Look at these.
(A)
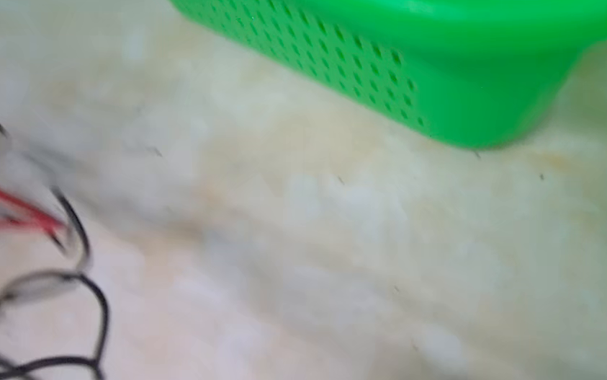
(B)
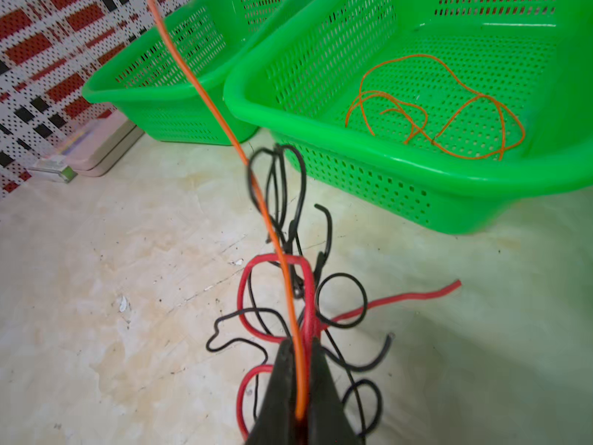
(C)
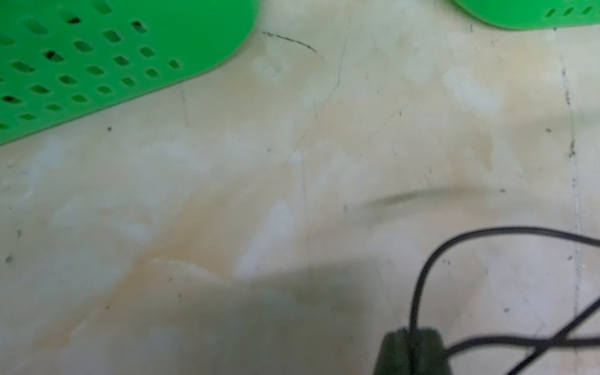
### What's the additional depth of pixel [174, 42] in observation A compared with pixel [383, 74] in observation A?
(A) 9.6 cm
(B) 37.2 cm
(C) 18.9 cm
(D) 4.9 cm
(A)

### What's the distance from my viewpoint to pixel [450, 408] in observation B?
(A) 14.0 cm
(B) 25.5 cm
(A)

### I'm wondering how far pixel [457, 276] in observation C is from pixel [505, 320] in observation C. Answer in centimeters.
1.9 cm

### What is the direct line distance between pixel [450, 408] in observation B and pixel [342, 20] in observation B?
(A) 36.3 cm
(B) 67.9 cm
(A)

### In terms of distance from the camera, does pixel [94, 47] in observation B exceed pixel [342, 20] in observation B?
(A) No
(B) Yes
(B)

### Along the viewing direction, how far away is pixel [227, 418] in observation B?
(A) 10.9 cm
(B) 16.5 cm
(B)

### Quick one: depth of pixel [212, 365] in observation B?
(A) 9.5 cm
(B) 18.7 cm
(B)

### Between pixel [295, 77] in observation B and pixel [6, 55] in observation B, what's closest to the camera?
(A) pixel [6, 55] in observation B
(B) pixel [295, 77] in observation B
(B)

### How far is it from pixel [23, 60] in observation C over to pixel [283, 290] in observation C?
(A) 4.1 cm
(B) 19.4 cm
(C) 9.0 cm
(C)

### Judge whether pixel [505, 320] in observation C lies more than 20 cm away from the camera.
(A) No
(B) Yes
(A)

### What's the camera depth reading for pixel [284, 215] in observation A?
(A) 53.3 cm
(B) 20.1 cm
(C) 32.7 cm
(B)

